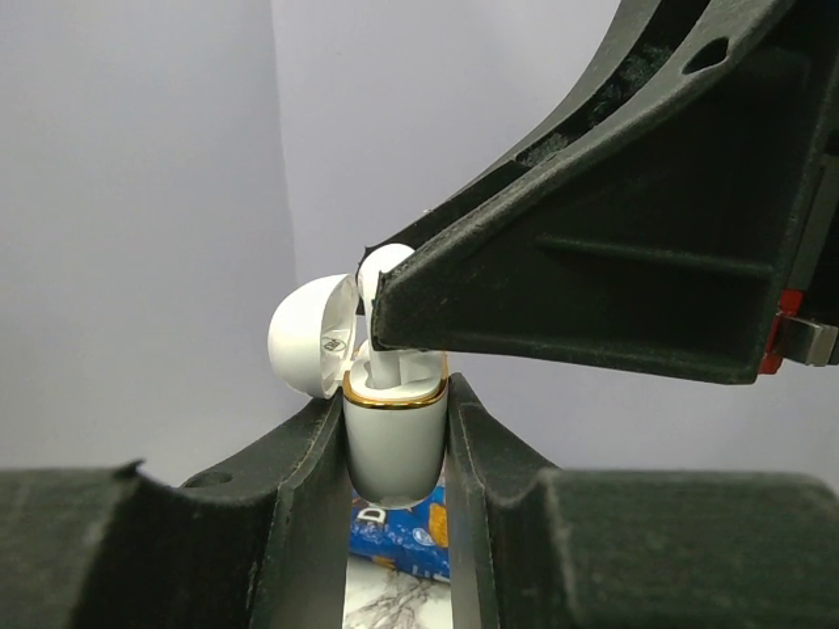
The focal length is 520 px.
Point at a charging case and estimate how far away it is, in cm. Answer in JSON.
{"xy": [397, 422], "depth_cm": 10.5}
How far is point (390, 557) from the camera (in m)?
0.59
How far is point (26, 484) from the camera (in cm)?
3.4
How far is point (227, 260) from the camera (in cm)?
77.6
